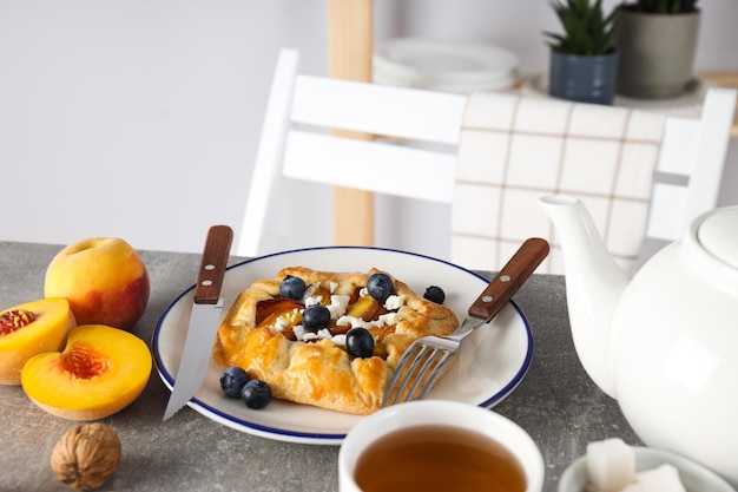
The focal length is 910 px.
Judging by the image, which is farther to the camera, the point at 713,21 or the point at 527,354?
the point at 713,21

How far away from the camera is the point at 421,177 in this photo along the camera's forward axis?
4.42 ft

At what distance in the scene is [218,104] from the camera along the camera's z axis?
215cm

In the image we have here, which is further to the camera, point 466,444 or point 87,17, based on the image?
point 87,17

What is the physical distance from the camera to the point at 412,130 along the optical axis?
1325 mm

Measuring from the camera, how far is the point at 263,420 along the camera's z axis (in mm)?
734

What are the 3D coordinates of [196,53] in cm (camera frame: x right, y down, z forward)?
(-40, -44, 210)

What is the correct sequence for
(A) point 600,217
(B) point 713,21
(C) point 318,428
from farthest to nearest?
(B) point 713,21, (A) point 600,217, (C) point 318,428

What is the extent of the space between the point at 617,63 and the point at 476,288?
819 millimetres

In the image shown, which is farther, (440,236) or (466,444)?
(440,236)

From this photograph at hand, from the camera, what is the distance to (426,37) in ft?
6.76

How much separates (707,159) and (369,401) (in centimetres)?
67

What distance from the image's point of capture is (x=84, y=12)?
6.73ft

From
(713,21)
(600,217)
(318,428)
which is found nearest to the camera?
(318,428)

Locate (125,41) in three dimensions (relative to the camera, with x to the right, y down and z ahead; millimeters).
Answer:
(-555, -465, 2082)

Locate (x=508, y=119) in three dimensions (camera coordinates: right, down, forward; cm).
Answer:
(20, -18, 129)

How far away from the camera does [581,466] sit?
58 cm

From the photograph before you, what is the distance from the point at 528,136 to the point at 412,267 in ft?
1.28

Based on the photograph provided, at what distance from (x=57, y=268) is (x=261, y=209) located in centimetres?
54

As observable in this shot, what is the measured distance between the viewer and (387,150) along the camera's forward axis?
135 centimetres

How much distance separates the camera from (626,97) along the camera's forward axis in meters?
1.72

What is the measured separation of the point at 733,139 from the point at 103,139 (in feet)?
4.78

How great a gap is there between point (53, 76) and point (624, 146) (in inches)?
55.8
